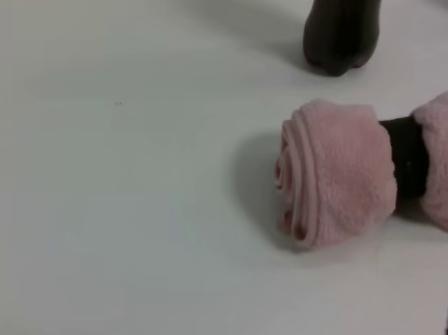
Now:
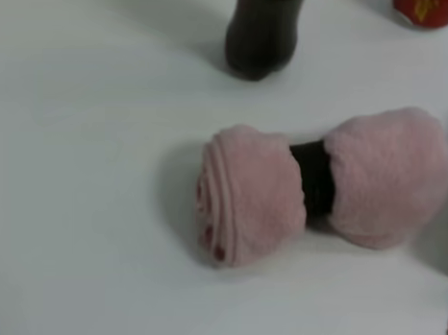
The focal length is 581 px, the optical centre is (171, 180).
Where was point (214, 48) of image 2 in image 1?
[291, 49]
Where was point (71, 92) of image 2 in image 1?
[147, 88]
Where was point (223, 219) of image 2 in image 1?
[305, 188]
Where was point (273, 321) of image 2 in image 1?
[362, 308]
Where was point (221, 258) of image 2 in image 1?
[303, 237]
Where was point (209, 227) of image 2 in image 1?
[288, 208]
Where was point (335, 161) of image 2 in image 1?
[427, 129]
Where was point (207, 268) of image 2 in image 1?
[286, 252]
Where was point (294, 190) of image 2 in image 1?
[384, 158]
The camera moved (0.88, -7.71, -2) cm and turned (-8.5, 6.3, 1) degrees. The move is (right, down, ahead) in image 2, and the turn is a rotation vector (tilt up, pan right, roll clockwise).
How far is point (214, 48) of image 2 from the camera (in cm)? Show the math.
Match in image 1: (291, 49)
Lens distortion: small
Without the rotation = (291, 49) rotated by (8.5, -6.3, -1) degrees = (226, -44)
Parallax in y = -44 - 48 = -92 px
Pixels from centre = -44 - 180 = -224 px
Depth = (focal length * move down - pixels from centre * move ahead) / parallax = (581 * (-7.71) - (-224) * (-2)) / (-92) = (-4479.51 - 448) / (-92) = -4927.51 / (-92) = 53.6 cm
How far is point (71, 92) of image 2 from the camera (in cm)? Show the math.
Match in image 1: (147, 88)
Lens distortion: small
Without the rotation = (147, 88) rotated by (8.5, -6.3, -1) degrees = (78, -4)
Parallax in y = -4 - 92 = -96 px
Pixels from centre = -4 - 180 = -184 px
Depth = (focal length * move down - pixels from centre * move ahead) / parallax = (581 * (-7.71) - (-184) * (-2)) / (-96) = (-4479.51 - 368) / (-96) = -4847.51 / (-96) = 50.5 cm
